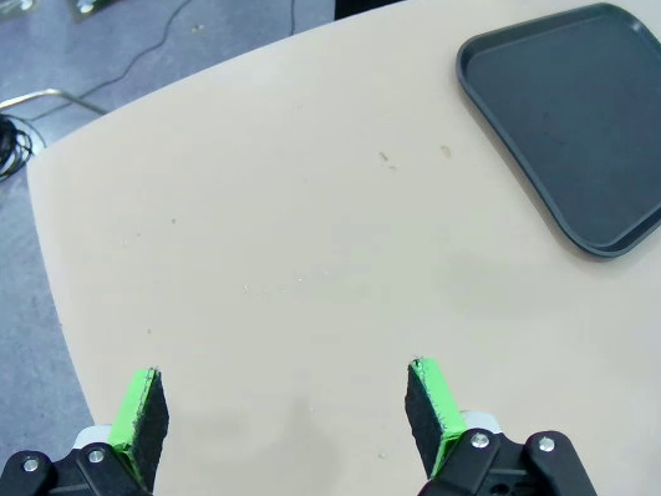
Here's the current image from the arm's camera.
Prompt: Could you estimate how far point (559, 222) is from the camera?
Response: Approximately 0.375 metres.

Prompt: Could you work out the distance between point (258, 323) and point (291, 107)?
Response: Best guess: 0.205 metres.

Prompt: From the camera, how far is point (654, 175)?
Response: Estimated at 0.396 metres.

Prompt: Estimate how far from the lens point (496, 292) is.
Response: The depth is 0.363 metres.

